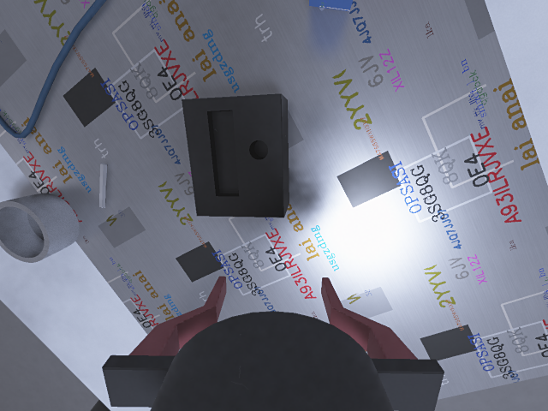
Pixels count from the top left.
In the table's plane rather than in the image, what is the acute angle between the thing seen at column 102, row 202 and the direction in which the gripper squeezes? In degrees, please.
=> Approx. 76 deg
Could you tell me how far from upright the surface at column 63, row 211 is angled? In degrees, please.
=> Approx. 3 deg
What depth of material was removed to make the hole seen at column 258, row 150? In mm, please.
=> Approx. 14 mm
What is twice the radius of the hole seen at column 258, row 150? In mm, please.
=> Approx. 12 mm
